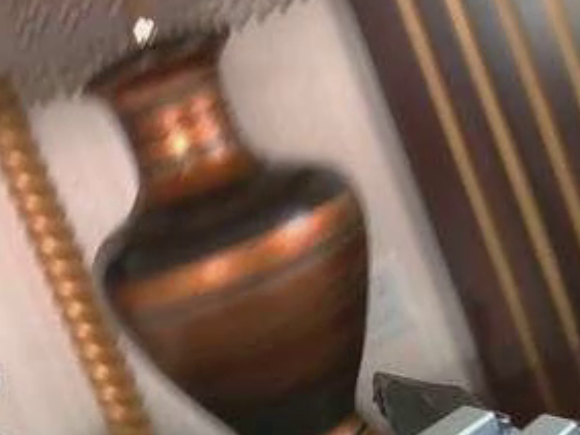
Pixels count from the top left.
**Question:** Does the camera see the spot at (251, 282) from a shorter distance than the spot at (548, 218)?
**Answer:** yep

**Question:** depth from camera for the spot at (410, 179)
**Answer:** It's roughly 38.4 in from the lens.

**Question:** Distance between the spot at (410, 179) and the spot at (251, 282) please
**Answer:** The distance is about 16.2 in.

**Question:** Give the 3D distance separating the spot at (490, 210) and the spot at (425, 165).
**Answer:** I get 3.7 in.

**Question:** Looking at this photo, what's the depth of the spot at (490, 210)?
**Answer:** Looks like 38.6 in.

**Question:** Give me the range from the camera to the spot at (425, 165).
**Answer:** About 37.9 in from the camera.

